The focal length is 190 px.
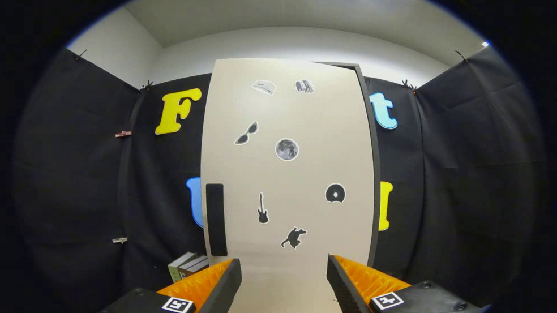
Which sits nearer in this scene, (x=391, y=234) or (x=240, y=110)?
(x=240, y=110)

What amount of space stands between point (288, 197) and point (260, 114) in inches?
8.47

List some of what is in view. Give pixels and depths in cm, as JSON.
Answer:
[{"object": "cabinet", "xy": [286, 197], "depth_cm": 37.5}]

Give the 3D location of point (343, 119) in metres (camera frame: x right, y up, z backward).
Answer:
(0.154, 0.107, -0.424)

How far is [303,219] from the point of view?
36.9cm

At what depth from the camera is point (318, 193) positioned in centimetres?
38.4

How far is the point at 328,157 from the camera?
15.79 inches

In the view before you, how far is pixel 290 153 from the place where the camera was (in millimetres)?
394

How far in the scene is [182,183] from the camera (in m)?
0.891

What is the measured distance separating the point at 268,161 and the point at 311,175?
9.8 centimetres

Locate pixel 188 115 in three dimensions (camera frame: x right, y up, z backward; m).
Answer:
(-0.523, 0.292, -0.987)

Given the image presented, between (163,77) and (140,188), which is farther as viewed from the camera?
(163,77)

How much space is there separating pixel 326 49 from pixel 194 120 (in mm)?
1073

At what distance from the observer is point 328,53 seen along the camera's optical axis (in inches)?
44.12

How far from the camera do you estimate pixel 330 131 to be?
1.359ft

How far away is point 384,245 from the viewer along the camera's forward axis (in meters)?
0.872

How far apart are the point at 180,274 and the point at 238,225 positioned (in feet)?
1.347

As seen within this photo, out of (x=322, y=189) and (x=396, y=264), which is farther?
(x=396, y=264)
